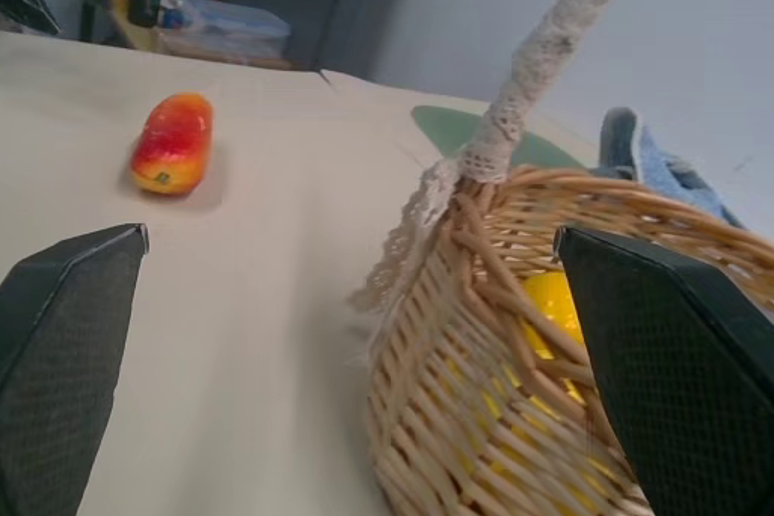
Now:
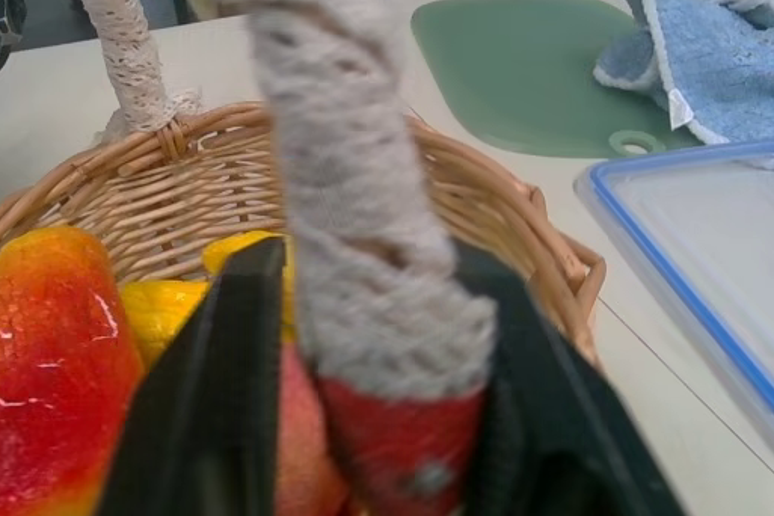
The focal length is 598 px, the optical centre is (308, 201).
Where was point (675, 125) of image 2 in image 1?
hidden
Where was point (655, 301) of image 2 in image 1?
hidden
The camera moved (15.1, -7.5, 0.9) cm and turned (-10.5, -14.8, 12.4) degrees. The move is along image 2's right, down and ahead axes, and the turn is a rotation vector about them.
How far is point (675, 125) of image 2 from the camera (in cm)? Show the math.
Same point in image 1: hidden, so can't triangulate
Depth by eye ≈ 42.0 cm
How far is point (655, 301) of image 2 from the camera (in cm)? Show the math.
Same point in image 1: hidden, so can't triangulate
Depth by eye ≈ 30.1 cm
